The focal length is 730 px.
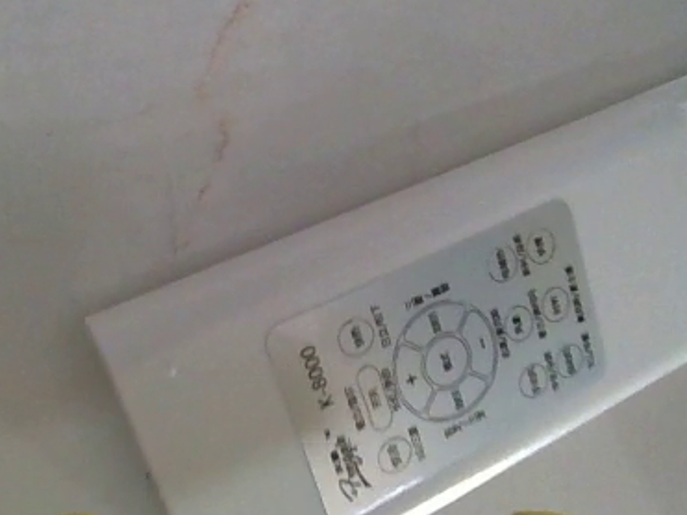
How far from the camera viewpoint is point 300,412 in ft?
0.366

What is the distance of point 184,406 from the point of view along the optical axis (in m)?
0.104

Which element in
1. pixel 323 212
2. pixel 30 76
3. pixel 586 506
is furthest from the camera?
pixel 586 506

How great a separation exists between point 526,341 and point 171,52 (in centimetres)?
7.7

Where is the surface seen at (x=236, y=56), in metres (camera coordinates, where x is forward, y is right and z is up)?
(0.120, -0.018, 0.033)

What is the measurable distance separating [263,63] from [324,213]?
0.028m

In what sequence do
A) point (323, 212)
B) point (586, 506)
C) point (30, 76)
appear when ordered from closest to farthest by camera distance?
point (30, 76)
point (323, 212)
point (586, 506)

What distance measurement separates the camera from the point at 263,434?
0.109 metres

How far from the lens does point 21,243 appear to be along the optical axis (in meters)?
0.108

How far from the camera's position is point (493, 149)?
144mm

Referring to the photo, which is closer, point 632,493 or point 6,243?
point 6,243

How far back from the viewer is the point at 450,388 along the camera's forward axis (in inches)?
4.85

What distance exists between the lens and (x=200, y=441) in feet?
0.345

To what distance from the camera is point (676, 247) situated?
144 mm

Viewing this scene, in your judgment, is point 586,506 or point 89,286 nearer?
point 89,286

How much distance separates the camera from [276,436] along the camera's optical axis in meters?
0.110

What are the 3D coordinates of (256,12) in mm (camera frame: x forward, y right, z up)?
(121, -15, 41)

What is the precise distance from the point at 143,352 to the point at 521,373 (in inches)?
2.58

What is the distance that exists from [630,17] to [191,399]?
0.119 meters

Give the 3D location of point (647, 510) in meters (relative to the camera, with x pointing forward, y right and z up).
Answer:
(0.171, 0.070, -0.058)

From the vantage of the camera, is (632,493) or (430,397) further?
(632,493)

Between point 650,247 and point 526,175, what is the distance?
3.2 cm

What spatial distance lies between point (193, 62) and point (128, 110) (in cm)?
1.3
